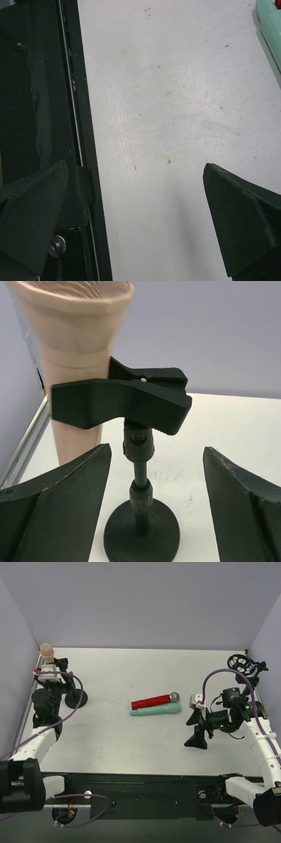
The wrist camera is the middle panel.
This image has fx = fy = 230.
Do I correct left or right to get aligned with the stand seen at (141, 529)? left
How far to go forward till I'm level with the pink microphone seen at (76, 345)? 0.5 inches
Estimate the left/right move needed to align the gripper with the pink microphone seen at (76, 345). 1.4 inches left
